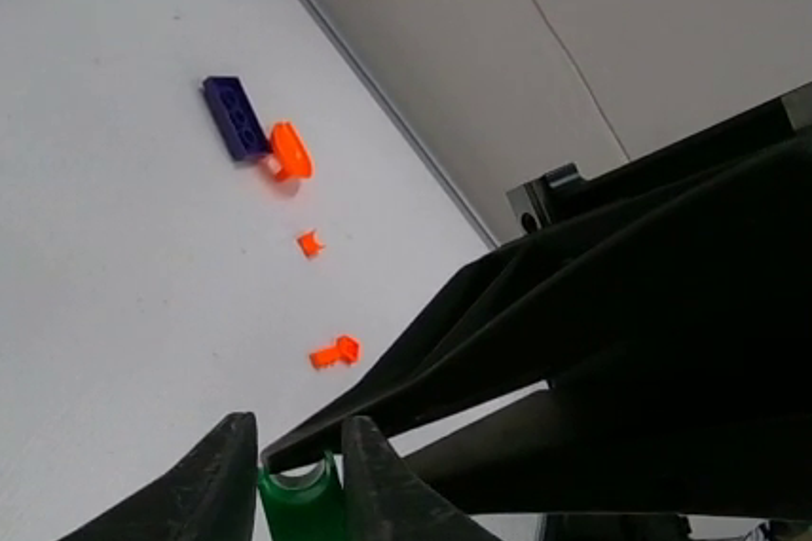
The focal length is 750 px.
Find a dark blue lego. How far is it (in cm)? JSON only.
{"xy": [228, 101], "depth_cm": 53.7}
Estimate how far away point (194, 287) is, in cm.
47.2
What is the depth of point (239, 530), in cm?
11.8
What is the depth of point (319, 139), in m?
0.627
